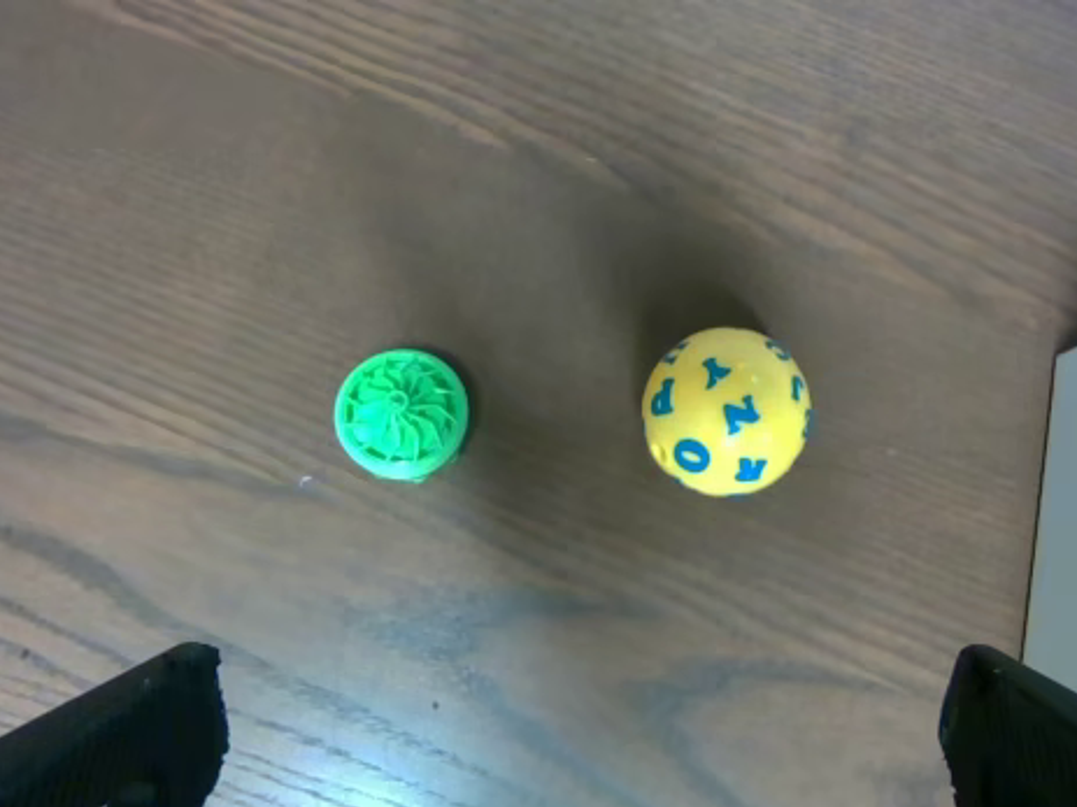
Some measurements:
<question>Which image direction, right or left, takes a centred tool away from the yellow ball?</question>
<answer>left</answer>
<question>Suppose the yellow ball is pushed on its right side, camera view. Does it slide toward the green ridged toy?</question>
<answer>yes</answer>
